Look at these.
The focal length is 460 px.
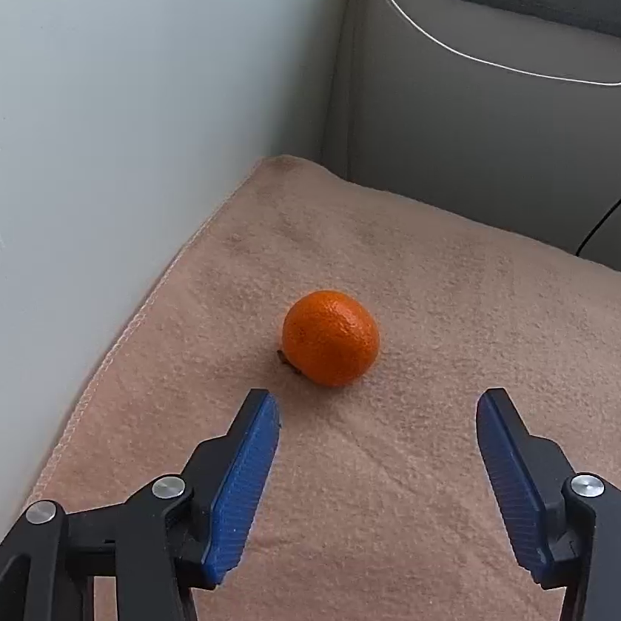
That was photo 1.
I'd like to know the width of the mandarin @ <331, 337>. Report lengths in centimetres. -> 3.6 centimeters
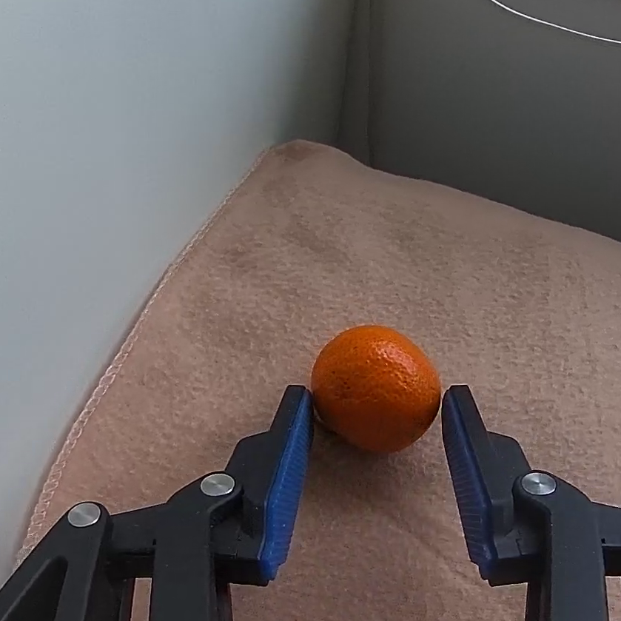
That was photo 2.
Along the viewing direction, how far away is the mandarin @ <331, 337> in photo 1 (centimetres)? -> 15.8 centimeters
